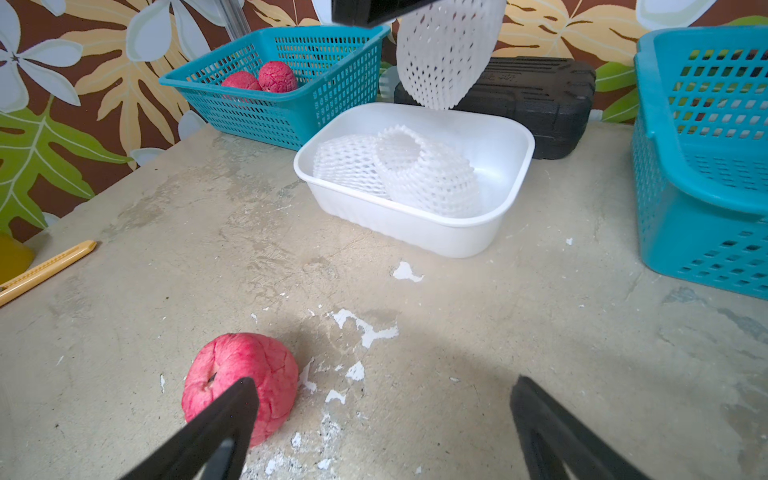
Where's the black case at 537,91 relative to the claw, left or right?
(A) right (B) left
(A) right
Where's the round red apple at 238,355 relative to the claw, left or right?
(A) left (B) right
(A) left
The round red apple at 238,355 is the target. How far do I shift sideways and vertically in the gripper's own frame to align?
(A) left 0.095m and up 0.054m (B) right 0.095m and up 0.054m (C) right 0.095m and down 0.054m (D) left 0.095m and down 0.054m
(D) left 0.095m and down 0.054m
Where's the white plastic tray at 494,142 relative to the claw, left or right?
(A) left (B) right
(B) right
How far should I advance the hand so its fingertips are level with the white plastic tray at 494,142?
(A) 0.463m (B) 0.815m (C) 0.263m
(C) 0.263m
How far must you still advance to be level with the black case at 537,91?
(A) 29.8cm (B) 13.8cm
(A) 29.8cm
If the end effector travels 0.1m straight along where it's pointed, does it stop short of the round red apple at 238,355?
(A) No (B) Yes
(A) No
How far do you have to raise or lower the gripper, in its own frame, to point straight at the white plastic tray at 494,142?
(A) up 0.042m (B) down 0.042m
(A) up 0.042m
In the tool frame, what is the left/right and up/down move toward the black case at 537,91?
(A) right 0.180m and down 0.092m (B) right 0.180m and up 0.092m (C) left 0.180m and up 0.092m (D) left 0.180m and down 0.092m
(B) right 0.180m and up 0.092m
